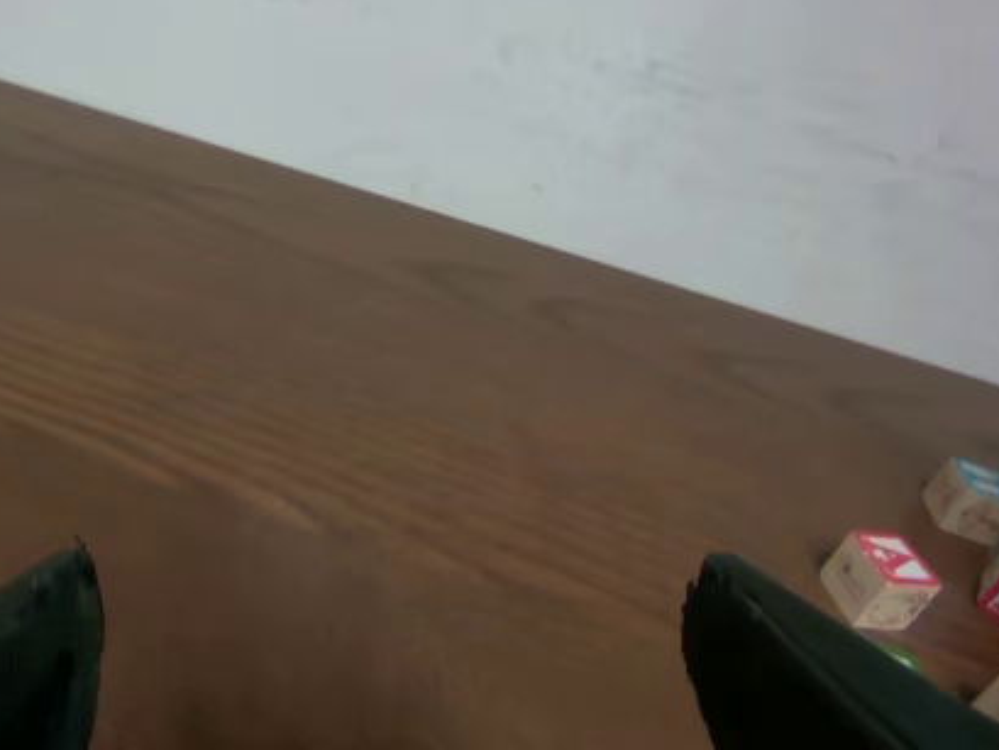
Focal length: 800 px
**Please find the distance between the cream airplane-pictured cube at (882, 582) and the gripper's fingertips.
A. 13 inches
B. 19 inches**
A

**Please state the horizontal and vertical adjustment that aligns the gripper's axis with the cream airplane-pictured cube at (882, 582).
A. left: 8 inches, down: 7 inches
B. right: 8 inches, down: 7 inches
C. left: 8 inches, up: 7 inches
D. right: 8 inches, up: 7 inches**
B

